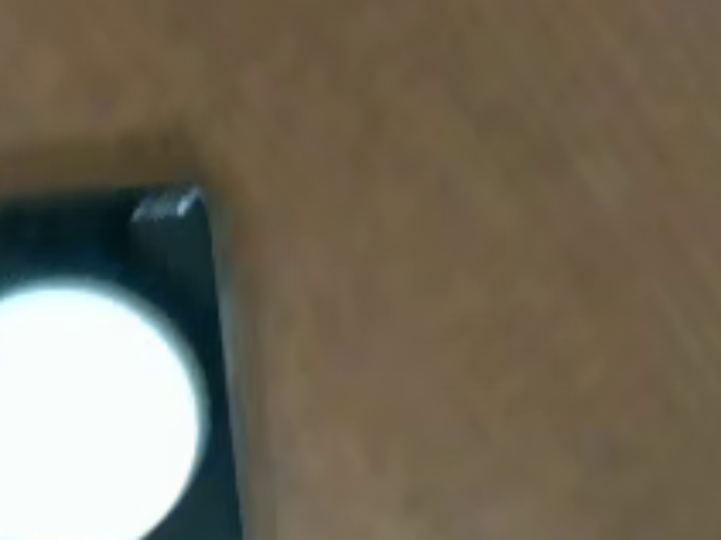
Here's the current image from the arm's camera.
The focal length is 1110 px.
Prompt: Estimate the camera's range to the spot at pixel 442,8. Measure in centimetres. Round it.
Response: 25 centimetres

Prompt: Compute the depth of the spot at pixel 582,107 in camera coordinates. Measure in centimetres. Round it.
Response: 25 centimetres

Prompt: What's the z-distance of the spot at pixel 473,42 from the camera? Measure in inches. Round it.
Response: 10 inches

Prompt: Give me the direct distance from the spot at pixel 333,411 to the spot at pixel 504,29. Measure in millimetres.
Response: 90 millimetres

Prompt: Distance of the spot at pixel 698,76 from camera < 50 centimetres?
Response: Yes

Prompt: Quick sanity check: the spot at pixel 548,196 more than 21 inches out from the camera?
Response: No

